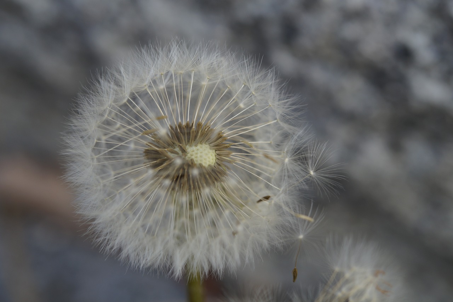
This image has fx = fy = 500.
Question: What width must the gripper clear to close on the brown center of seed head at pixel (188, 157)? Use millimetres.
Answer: Width-wise, the brown center of seed head at pixel (188, 157) comes in at 15 mm.

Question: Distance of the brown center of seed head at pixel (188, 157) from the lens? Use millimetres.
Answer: From the viewpoint of this photo, the brown center of seed head at pixel (188, 157) is 84 mm away.

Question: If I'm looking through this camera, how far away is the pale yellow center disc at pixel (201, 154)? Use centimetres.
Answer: The distance from the camera to the pale yellow center disc at pixel (201, 154) is 8.4 cm.

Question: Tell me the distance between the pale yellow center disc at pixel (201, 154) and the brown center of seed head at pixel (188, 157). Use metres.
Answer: Between the pale yellow center disc at pixel (201, 154) and the brown center of seed head at pixel (188, 157), the distance is 0.002 m.

